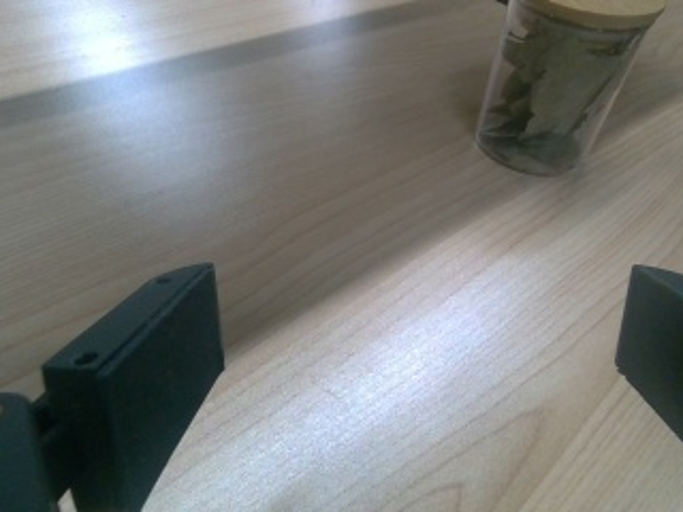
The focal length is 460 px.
The depth of the point at [366, 45] is 33.5cm.
Checking the point at [415, 380] against the point at [103, 120], the farther from the camera turns out to be the point at [103, 120].
The camera's distance to the point at [609, 101] comes out to 21.4cm.
